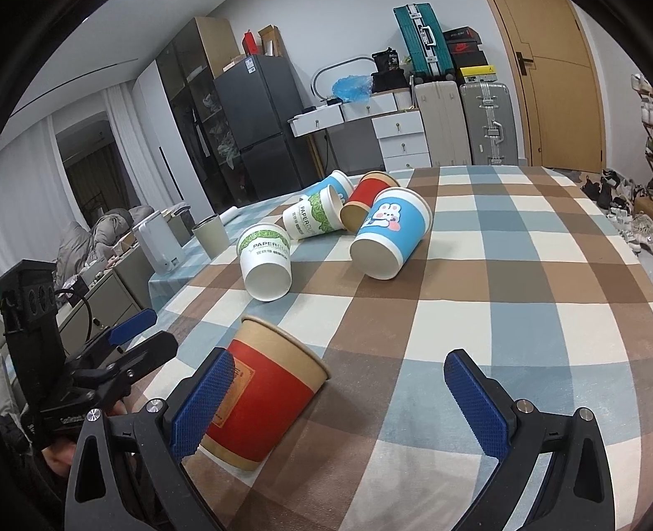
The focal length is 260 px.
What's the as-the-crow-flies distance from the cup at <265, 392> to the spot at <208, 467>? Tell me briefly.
The cup at <265, 392> and the spot at <208, 467> are 10.1 centimetres apart.
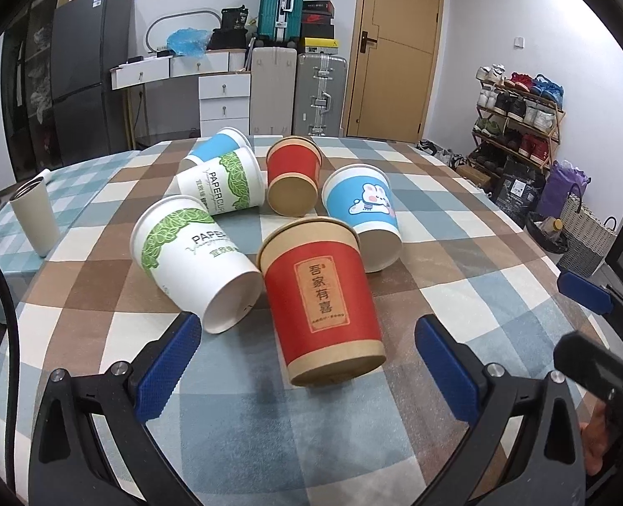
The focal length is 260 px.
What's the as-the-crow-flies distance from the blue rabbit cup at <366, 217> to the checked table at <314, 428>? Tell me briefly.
The blue rabbit cup at <366, 217> and the checked table at <314, 428> are 16.7 centimetres apart.
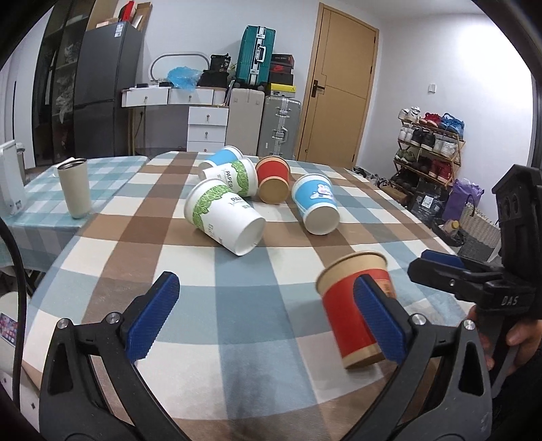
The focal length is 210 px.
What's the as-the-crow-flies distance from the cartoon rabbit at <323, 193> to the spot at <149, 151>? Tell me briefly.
The cartoon rabbit at <323, 193> and the spot at <149, 151> are 247.4 centimetres apart.
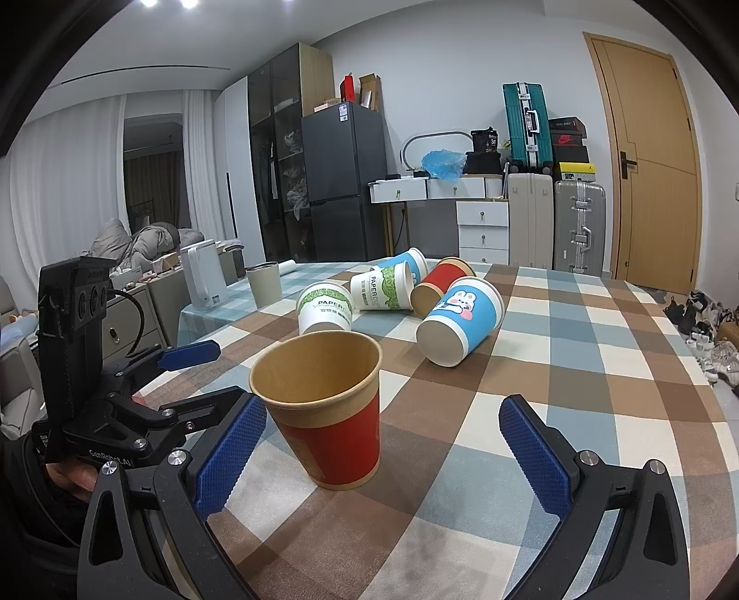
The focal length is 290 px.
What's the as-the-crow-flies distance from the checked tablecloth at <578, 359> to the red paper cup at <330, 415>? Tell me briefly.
The checked tablecloth at <578, 359> and the red paper cup at <330, 415> are 27.6 centimetres apart.
